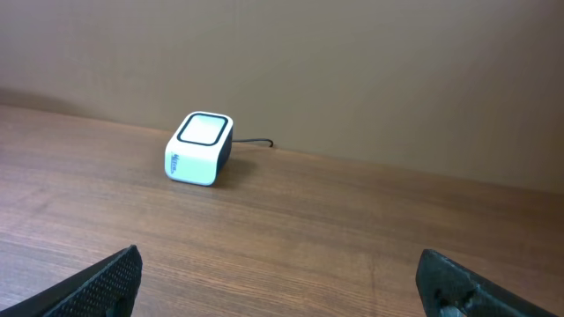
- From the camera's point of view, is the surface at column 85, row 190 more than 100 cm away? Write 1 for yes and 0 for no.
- 0
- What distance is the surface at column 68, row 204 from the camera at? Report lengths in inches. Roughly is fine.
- 16 in
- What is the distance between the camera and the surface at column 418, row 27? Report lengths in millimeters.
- 502 mm
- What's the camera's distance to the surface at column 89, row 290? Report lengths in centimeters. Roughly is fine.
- 7 cm
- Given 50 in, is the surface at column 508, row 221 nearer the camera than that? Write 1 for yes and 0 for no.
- 1
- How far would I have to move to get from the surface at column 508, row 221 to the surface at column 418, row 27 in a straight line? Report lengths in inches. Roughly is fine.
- 14 in
